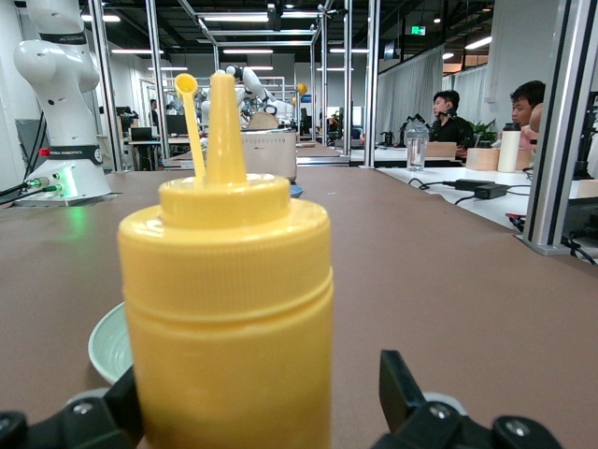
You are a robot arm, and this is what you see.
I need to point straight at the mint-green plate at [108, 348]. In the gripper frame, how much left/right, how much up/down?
The alignment correction needed for the mint-green plate at [108, 348] in the gripper's frame is 147 mm to the left and 57 mm down.
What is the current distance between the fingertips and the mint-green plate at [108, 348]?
The separation between the fingertips and the mint-green plate at [108, 348] measures 203 mm.
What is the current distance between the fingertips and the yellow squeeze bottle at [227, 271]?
The separation between the fingertips and the yellow squeeze bottle at [227, 271] measures 95 mm.
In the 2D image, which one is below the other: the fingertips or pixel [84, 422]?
Pixel [84, 422] appears below the fingertips in the 2D image.
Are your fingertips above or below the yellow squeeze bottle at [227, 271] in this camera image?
The fingertips appear below the yellow squeeze bottle at [227, 271] in the camera image.
